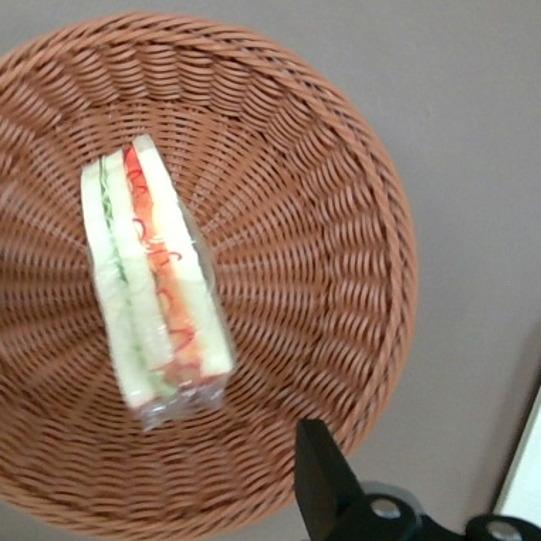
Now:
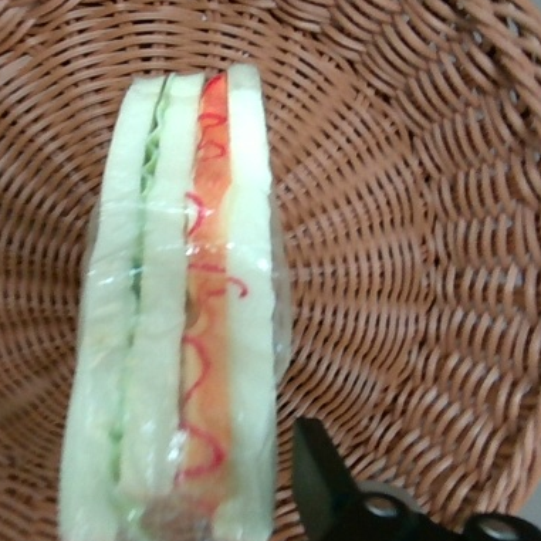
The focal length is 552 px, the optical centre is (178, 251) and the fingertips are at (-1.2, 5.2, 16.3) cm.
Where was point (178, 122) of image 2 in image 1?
[116, 183]
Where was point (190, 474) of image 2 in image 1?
[180, 349]
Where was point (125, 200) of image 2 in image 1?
[101, 236]
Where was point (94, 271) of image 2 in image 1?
[98, 277]
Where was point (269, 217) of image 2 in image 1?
[182, 215]
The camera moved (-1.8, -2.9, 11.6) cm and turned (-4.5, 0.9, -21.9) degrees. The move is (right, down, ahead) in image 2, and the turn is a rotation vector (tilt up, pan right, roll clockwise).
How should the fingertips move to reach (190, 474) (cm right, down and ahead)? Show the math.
Match in image 1: (180, 349)
Lens distortion: small
With the camera's turn undone = (180, 349) rotated by (4.5, -0.9, 21.9) degrees = (143, 298)
Disparity in y = 298 − 474 = -176 px
Pixels from centre = 298 − 251 = 47 px
Depth = (focal length × move down − pixels from centre × move ahead) ÷ disparity = (552 × (-2.9) − 47 × 11.6) ÷ (-176) = (-1600.8 − 545.2) ÷ (-176) = -2146 ÷ (-176) = 12.2 cm
Right of the camera = (x − centre x) × depth ÷ focal length = (190 − 178) × 12.2 ÷ 552 = 0.3 cm
Down from the camera = (y − centre y) × depth ÷ focal length = (474 − 251) × 12.2 ÷ 552 = 4.9 cm
Offset = (right, down, depth) − fingertips = (0.3, 4.9, 12.2) − (-1.2, 5.2, 16.3) = (1.5, -0.3, -4.1) cm
Would the fingertips close on that exact spot? maybe
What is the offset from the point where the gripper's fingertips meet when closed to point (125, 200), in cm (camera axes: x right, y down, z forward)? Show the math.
Match in image 1: (101, 236)
Lens distortion: small
With the camera's turn undone = (101, 236) rotated by (4.5, -0.9, 21.9) degrees = (111, 164)
Disparity in y = 164 − 200 = -36 px
Pixels from centre = 164 − 251 = -87 px
Depth = (focal length × move down − pixels from centre × move ahead) ÷ disparity = (552 × (-2.9) − (-87) × 11.6) ÷ (-36) = (-1600.8 − (-1009.2)) ÷ (-36) = -591.6 ÷ (-36) = 16.4 cm
Right of the camera = (x − centre x) × depth ÷ focal length = (125 − 178) × 16.4 ÷ 552 = -1.6 cm
Down from the camera = (y − centre y) × depth ÷ focal length = (200 − 251) × 16.4 ÷ 552 = -1.5 cm
Offset = (right, down, depth) − fingertips = (-1.6, -1.5, 16.4) − (-1.2, 5.2, 16.3) = (-0.4, -6.7, 0.1) cm
Would the fingertips close on that exact spot? no
